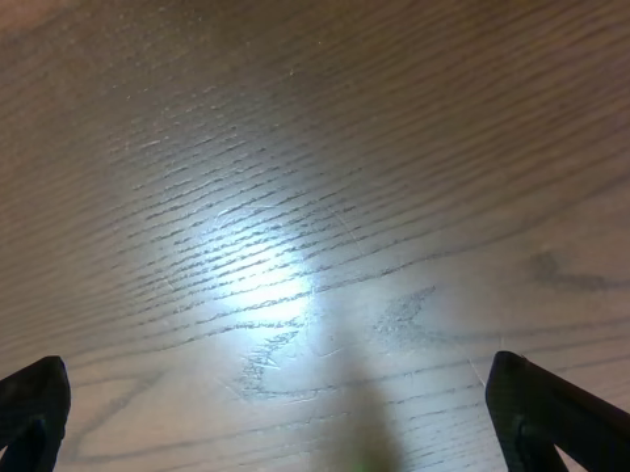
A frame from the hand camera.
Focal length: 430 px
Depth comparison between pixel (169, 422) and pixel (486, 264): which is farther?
pixel (169, 422)

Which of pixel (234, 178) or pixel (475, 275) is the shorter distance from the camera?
pixel (234, 178)

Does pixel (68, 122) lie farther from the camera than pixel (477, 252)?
No

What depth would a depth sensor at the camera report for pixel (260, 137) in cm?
19

